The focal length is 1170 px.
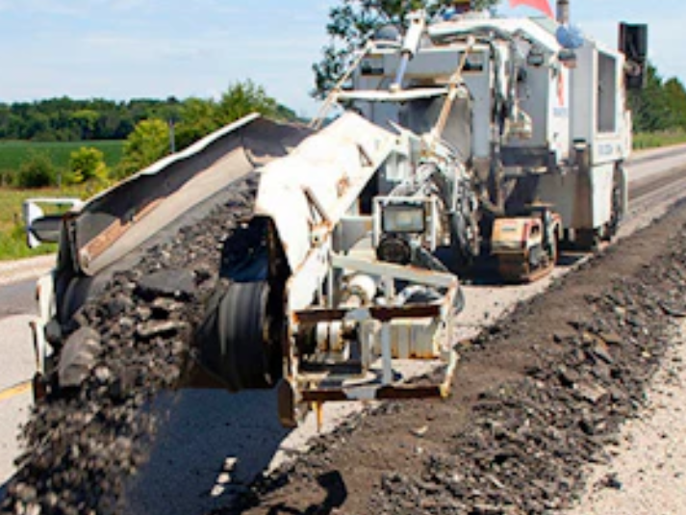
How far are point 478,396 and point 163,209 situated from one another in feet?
7.89

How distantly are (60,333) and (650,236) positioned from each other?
13.9 meters

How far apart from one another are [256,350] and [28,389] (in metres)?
3.74

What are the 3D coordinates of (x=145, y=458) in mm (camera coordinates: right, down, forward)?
(-851, 867, 5001)

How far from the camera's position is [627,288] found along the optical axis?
40.9 feet

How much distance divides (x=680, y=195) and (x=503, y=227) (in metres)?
17.3

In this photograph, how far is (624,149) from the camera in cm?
1770

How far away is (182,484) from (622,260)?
9.50 m

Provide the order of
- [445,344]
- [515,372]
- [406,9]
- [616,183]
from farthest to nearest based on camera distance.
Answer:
[406,9] → [616,183] → [515,372] → [445,344]

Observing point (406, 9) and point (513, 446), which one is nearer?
point (513, 446)

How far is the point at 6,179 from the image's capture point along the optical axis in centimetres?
6009

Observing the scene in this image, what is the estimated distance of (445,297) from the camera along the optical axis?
19.5 feet

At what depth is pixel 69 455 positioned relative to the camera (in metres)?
4.72

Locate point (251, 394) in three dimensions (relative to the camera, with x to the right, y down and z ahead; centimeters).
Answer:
(-66, 98, 839)

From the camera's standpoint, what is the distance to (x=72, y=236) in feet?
19.5

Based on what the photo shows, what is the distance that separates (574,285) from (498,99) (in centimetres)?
216

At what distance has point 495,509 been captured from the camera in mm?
5775

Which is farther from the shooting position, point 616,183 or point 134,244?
point 616,183

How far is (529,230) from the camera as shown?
13.5 meters

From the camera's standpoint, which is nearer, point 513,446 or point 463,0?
point 513,446

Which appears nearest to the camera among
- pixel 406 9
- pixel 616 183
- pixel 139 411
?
pixel 139 411

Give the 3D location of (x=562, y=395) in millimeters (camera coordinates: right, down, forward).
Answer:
(1459, 918, 7836)

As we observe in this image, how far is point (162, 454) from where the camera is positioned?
6967mm
